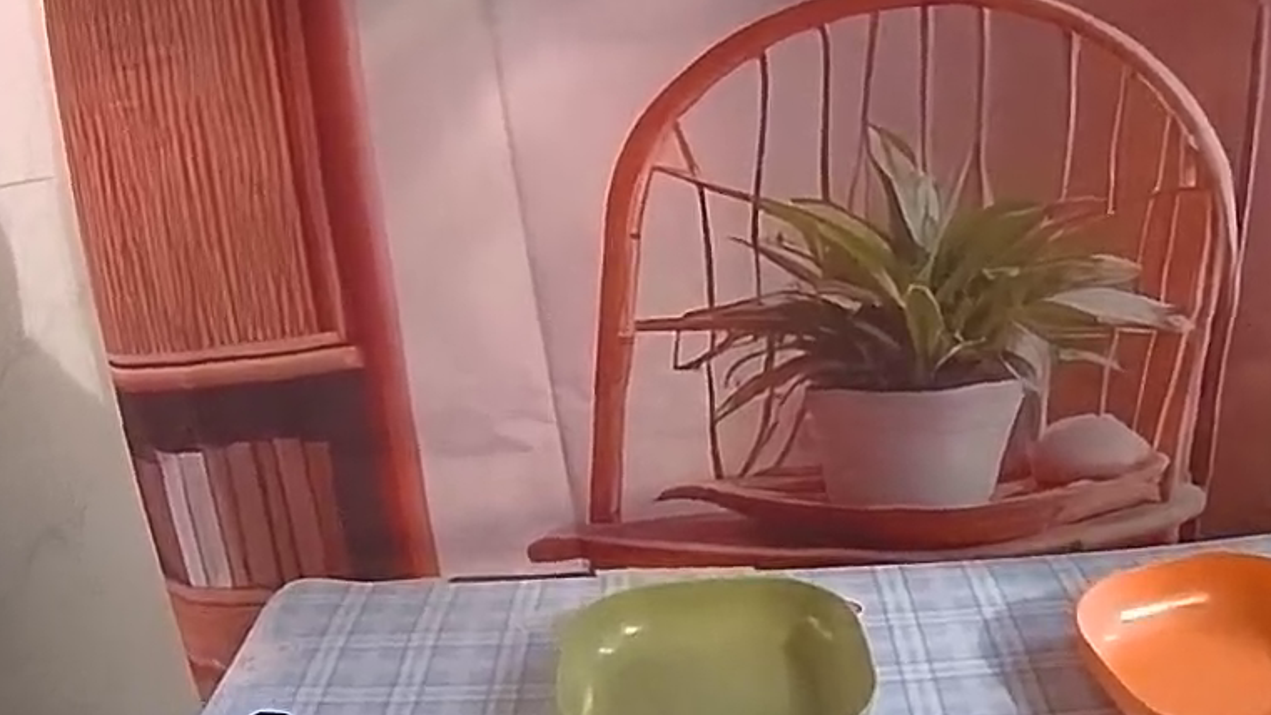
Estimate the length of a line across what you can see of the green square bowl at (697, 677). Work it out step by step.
True span: about 15.1 cm
Edges: (557, 681), (874, 681)
Span in the image = 874 - 557 = 317 px
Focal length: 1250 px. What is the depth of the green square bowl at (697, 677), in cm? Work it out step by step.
Depth = focal length * true span / span in the image = 1250 * 15.1 / 317 = 59.5 cm
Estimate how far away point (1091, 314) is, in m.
0.783
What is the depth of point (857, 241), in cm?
75.5
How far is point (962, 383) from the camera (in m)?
0.797
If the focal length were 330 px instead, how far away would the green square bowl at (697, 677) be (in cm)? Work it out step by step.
Depth = focal length * true span / span in the image = 330 * 15.1 / 317 = 15.7 cm
